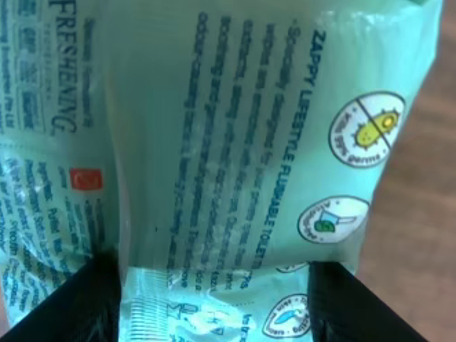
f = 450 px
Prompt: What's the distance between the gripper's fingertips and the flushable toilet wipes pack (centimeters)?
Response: The fingertips are 5.3 centimeters from the flushable toilet wipes pack.

